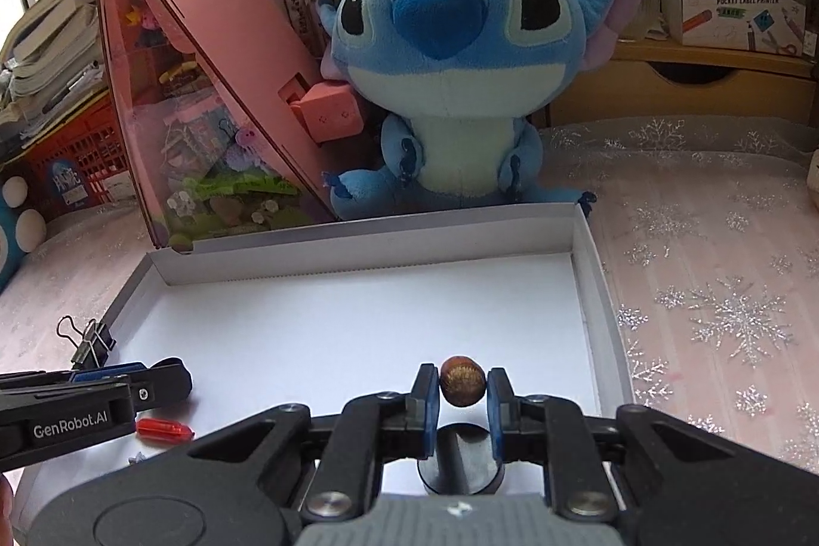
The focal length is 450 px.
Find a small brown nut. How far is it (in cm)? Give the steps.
Position in the image: (461, 381)
Edge pixels: (462, 355), (462, 407)
Apparent size = 407 - 355 = 52 px
Actual size ≈ 1.5 cm
Distance from the camera = focal length × actual size / apparent size = 450 × 1.5 / 52 = 13.0 cm
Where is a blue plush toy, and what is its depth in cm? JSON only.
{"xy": [460, 67], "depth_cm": 20.6}
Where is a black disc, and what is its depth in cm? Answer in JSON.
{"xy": [460, 462], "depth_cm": 16.1}
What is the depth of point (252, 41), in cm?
24.9
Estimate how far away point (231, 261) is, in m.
0.271
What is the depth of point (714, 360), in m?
0.186
